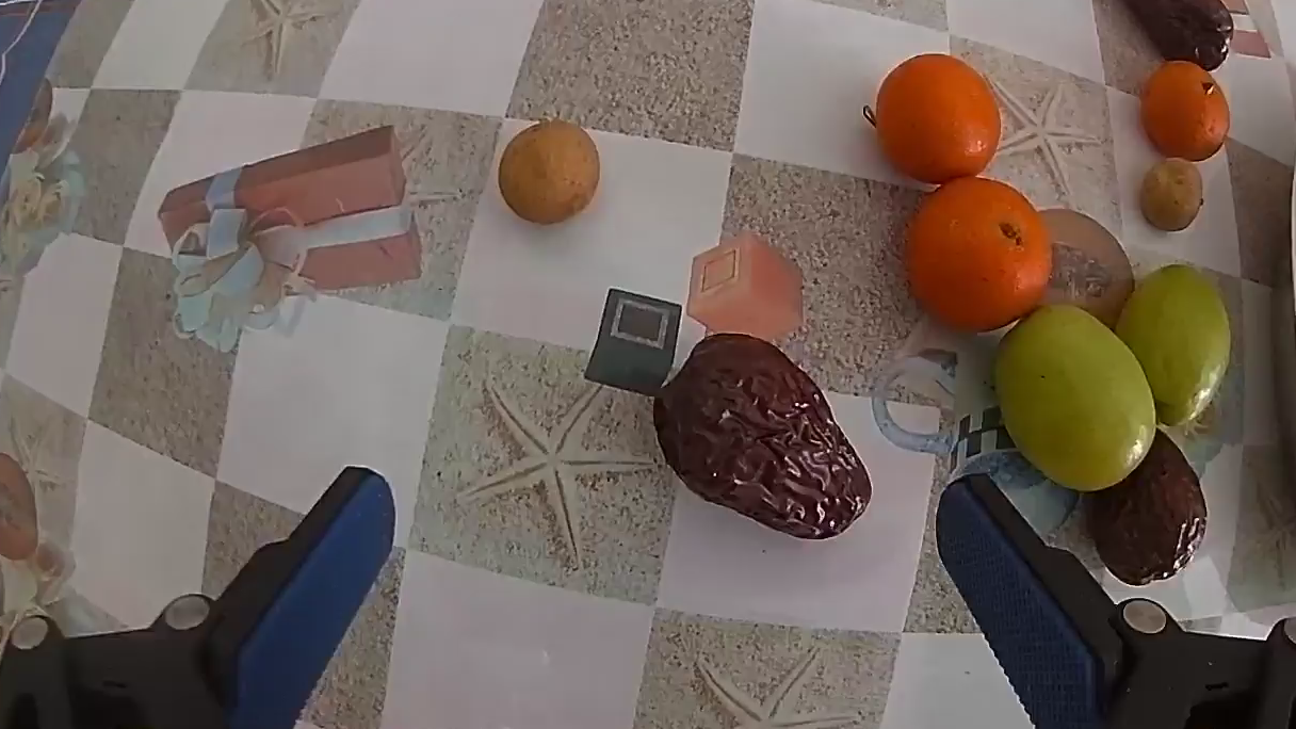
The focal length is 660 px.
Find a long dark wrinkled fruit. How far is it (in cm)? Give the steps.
Pixel: (746, 427)
Edges: (715, 502), (816, 386)
Span in pixels = √((816 − 715)² + (502 − 386)²) = 154 px
Physical span ≈ 3.3 cm
Distance = focal length × physical span ÷ span in pixels = 660 × 3.3 ÷ 154 = 14.1 cm
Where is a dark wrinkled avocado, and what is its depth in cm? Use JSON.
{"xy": [1149, 519], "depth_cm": 12.7}
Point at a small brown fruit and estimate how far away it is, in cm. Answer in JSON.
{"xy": [1172, 192], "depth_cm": 15.9}
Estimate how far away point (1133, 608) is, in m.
0.063
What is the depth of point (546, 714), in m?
0.140
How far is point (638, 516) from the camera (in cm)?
15.5
